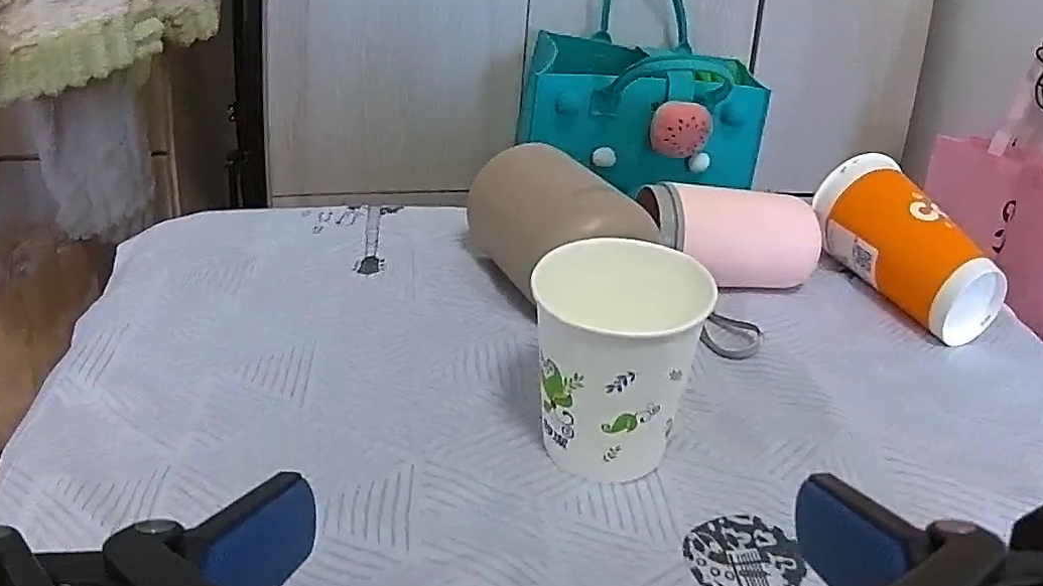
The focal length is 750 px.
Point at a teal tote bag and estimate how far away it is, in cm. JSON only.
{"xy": [591, 99], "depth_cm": 82.4}
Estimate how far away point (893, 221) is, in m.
0.449
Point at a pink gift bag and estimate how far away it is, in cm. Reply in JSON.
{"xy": [1017, 189], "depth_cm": 87.4}
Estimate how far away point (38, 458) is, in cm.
24.6
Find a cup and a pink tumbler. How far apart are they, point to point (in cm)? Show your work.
Cup: pixel (625, 307), depth ≈ 28.2 cm
Pink tumbler: pixel (753, 239), depth ≈ 43.2 cm
Offset across the image ≈ 10.1 cm
Depth offset = 43.2 - 28.2 = 15.0 cm
Total distance = sqrt(offset across the image^2 + depth offset^2) = sqrt(10.1^2 + 15.0^2) = 18.1 cm
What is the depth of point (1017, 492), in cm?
30.2
